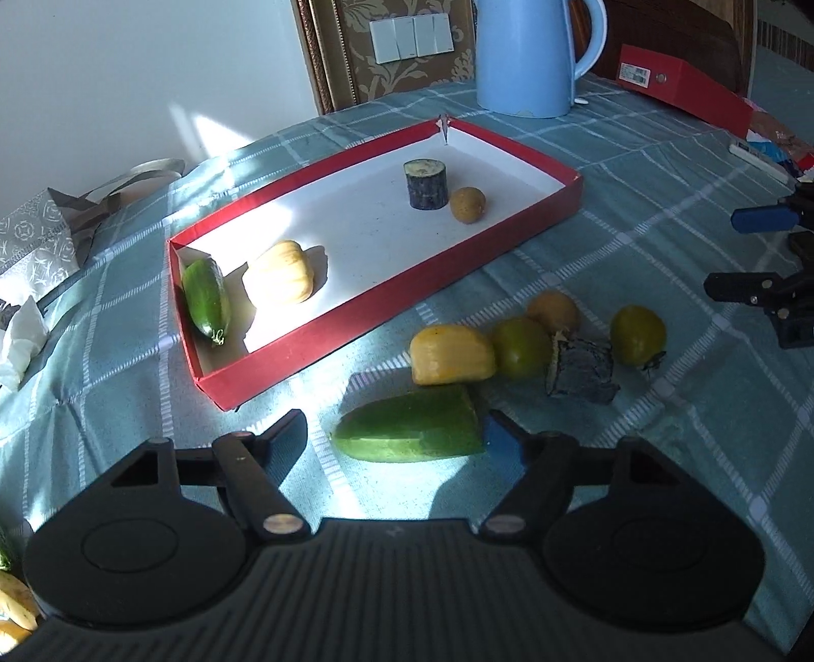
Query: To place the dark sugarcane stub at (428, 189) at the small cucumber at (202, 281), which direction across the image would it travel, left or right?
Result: left
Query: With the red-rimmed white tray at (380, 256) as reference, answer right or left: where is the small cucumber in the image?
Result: left
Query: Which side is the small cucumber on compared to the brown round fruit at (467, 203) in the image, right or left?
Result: left
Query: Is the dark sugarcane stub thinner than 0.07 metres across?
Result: yes
